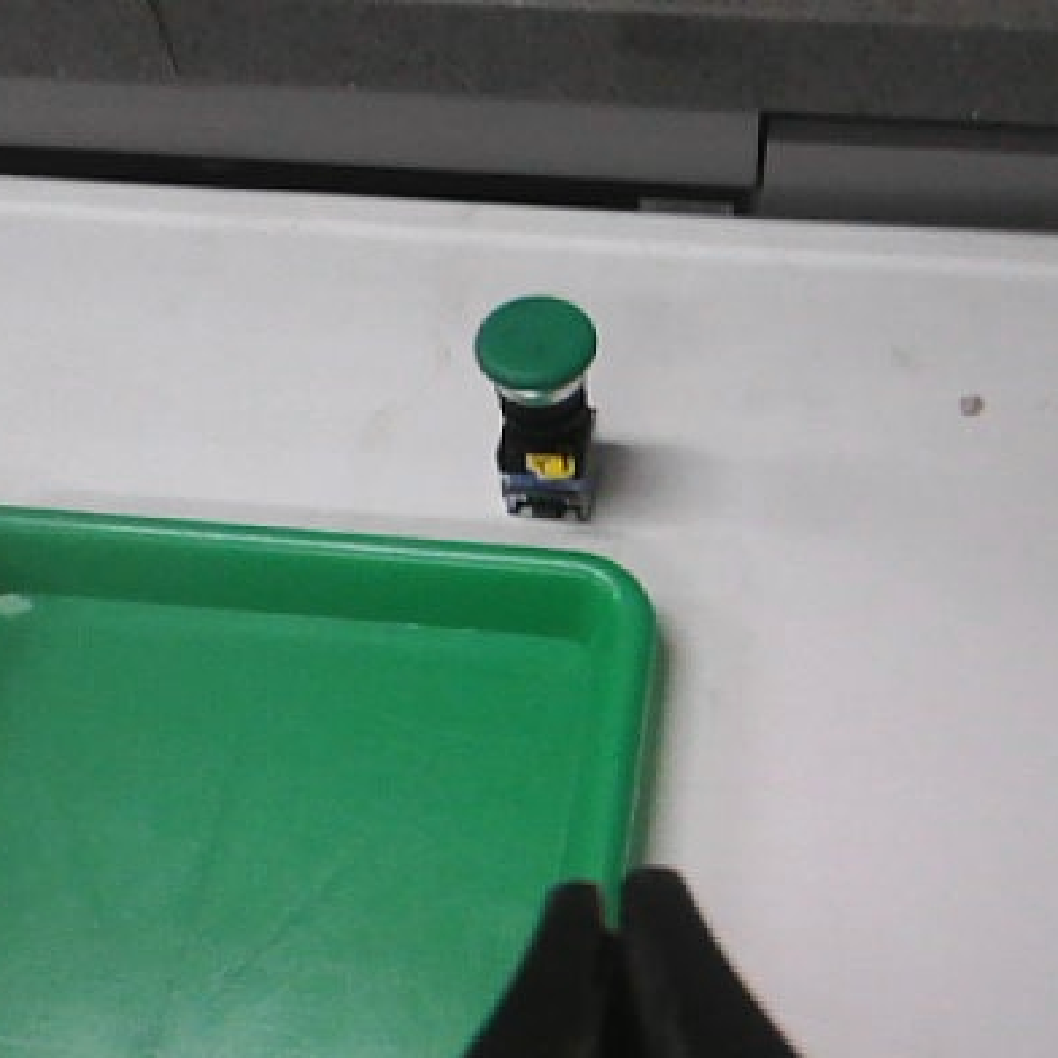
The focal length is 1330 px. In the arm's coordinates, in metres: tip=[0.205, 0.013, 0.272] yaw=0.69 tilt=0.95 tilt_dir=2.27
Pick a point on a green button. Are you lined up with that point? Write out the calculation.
Green button: pixel (538, 338)
Going straight down, the gripper lands: below the picture
Offset right in the picture ≈ -0.029 m
Offset up in the picture ≈ 0.262 m
Picture right, in the arm's axes = (cos(yaw), sin(yaw)) = (cos(0.69), sin(0.69)) = (0.771, 0.637)
Picture up, in the arm's axes = (-sin(yaw), cos(yaw)) = (-0.637, 0.771)
Move = offset right × picture right + offset up × picture up = -0.029 × (0.771, 0.637) + 0.262 × (-0.637, 0.771) = (-0.189, 0.184) m
Target = tip + move = (0.205, 0.013) + (-0.189, 0.184) = (0.016, 0.197) m
Length of the move = √((-0.189)² + 0.184²) = 0.264 m
Lined up (within 0.02 m)? 0.264 ≥ 0.02, so no
